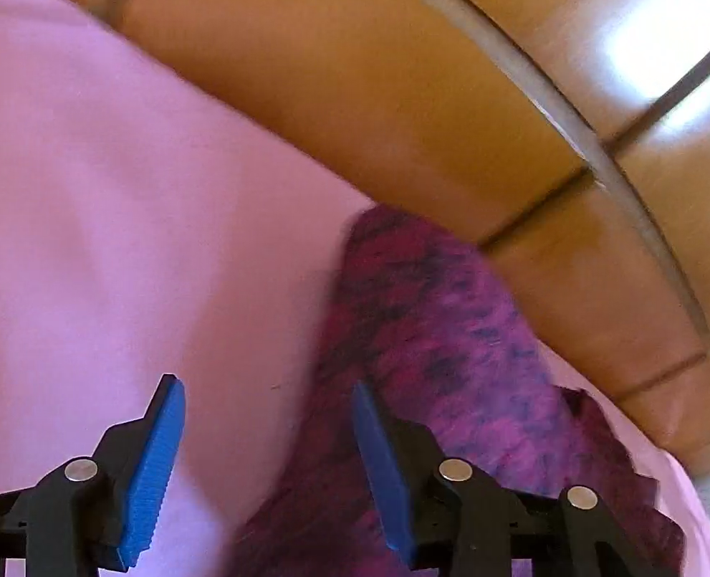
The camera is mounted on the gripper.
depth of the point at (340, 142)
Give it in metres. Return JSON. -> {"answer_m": 0.333}
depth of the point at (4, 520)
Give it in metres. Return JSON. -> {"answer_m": 0.054}
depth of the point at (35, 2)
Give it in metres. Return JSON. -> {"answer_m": 0.212}
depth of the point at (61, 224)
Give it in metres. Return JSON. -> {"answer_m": 0.161}
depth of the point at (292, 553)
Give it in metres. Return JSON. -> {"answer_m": 0.123}
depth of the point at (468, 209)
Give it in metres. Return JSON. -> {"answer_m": 0.367}
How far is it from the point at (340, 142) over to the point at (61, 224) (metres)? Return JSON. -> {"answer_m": 0.225}
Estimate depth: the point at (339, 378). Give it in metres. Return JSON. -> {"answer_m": 0.179}
